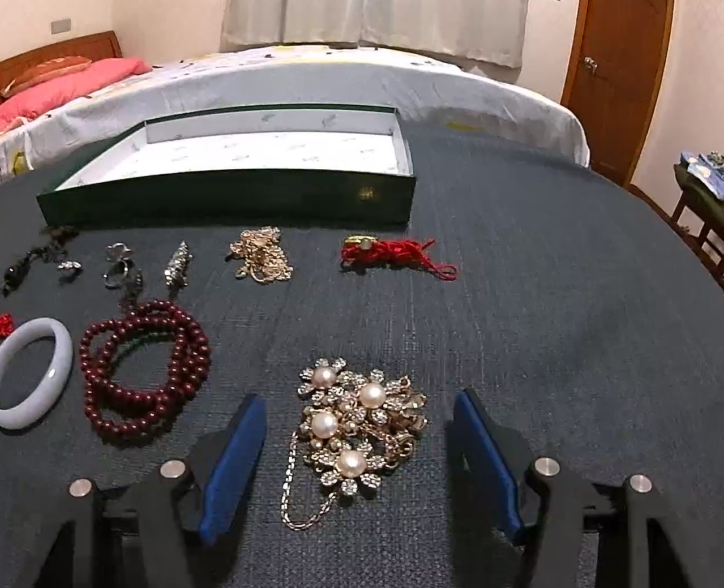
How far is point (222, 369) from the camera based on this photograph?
0.438ft

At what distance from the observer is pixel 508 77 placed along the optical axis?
5.352 feet

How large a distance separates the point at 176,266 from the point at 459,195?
21.4cm

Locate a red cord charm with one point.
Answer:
(390, 256)

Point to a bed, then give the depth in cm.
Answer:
(299, 78), 52.3 cm

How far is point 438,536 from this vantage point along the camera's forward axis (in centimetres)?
9.0

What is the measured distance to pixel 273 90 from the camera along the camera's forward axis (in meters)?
0.532

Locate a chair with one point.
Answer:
(712, 206)

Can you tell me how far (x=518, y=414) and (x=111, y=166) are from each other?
0.441 meters

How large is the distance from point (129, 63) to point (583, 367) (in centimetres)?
194.0

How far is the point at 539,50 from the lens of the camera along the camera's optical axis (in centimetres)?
147.6

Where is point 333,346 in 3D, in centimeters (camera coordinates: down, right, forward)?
(2.2, -1.2, 14.7)

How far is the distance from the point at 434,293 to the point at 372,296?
0.033 metres

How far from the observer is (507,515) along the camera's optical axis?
0.194 ft

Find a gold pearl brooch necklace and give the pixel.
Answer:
(361, 418)

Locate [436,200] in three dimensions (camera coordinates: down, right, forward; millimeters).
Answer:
(-73, 58, 257)

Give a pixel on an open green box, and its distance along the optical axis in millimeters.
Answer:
(243, 202), 214 millimeters

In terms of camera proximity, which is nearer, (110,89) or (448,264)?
(448,264)

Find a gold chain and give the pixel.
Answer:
(260,260)

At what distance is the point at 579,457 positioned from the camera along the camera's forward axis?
0.109 meters

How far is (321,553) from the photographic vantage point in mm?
84

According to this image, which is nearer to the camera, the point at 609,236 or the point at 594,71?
the point at 609,236

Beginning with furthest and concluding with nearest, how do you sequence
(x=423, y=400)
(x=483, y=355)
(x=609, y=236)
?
(x=609, y=236), (x=483, y=355), (x=423, y=400)
